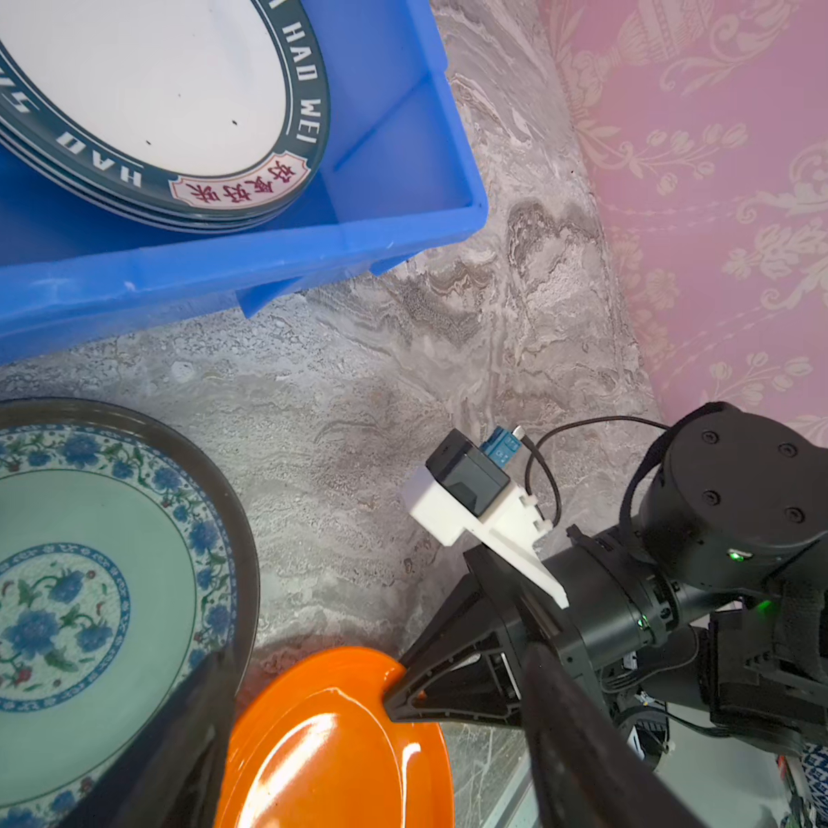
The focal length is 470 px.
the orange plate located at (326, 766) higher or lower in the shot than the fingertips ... Lower
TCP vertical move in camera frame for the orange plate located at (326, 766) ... Down
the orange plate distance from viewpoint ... 9.2in
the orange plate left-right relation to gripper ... Left
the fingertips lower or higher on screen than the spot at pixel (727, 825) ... Higher
